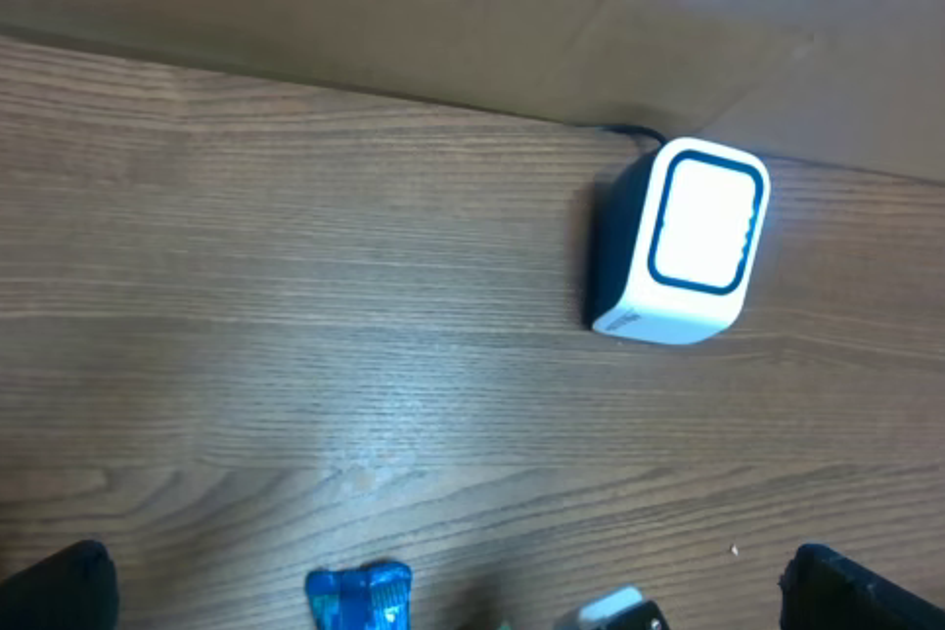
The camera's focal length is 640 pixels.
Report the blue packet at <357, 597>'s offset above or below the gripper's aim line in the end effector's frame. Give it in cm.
down: 22
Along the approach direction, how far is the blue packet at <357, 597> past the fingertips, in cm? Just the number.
20
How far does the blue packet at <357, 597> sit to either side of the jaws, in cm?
left: 5
